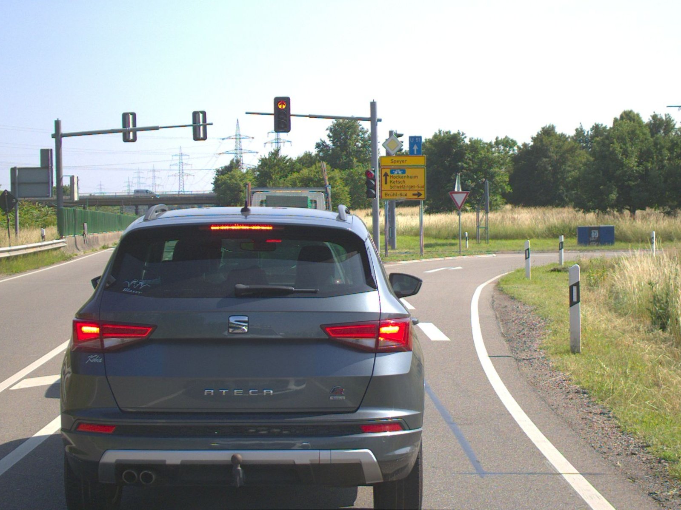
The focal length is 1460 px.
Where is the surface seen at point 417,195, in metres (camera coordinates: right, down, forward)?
(2.94, -2.27, 55.77)

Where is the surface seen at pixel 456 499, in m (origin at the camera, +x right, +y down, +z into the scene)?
(0.65, 1.36, 8.14)

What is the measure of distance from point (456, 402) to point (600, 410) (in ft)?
4.06

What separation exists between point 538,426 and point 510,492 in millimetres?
2816

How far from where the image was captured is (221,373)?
22.1 ft

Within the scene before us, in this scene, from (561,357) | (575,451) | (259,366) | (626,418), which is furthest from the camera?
(561,357)

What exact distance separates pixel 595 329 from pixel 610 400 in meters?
6.85

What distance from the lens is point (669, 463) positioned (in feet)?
31.3

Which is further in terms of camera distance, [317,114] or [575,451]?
[317,114]

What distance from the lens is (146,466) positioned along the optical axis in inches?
258

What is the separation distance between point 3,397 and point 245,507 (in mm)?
5657

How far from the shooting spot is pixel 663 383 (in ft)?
45.6

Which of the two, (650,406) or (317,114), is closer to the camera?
(650,406)

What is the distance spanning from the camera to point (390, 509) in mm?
7149

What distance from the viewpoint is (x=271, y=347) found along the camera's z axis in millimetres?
6640

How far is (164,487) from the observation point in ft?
22.0

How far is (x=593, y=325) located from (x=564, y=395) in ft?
23.0

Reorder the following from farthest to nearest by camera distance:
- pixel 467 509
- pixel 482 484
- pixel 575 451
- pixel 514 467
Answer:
pixel 575 451, pixel 514 467, pixel 482 484, pixel 467 509

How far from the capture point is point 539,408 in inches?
486

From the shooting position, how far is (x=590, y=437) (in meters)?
10.9

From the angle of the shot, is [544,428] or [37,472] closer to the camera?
[37,472]

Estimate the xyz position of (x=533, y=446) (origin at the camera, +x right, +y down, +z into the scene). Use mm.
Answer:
(1348, 1328, 10206)

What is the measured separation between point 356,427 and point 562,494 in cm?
216
